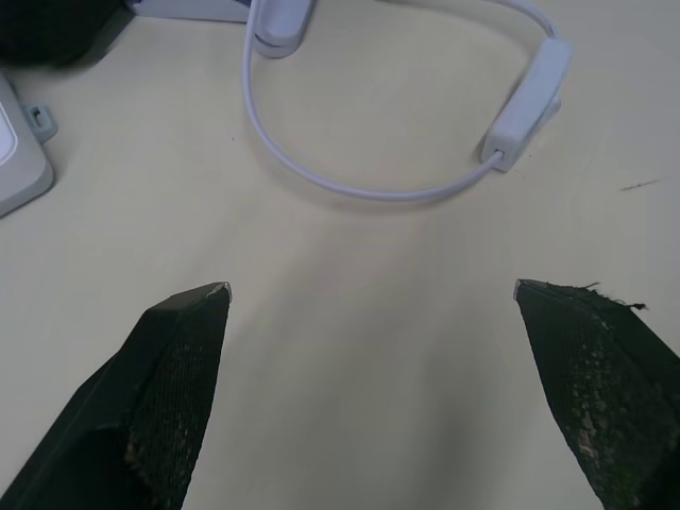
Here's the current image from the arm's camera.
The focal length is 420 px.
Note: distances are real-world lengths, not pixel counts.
the point at column 599, row 405–the point at column 95, row 33 distance: 0.279 m
nearer the camera, the point at column 599, row 405 or the point at column 361, row 344: the point at column 599, row 405
farthest of the point at column 95, row 33 and the point at column 531, row 304: the point at column 95, row 33
the point at column 66, row 58 distance from viewpoint: 0.226 m
real distance the point at column 531, row 304 to the point at column 361, row 344: 0.074 m
spatial distance the point at column 566, row 317 to the point at column 66, row 58: 0.270 m
the point at column 566, row 317 z-depth: 0.080 m
the point at column 296, row 266 z-depth: 0.176 m
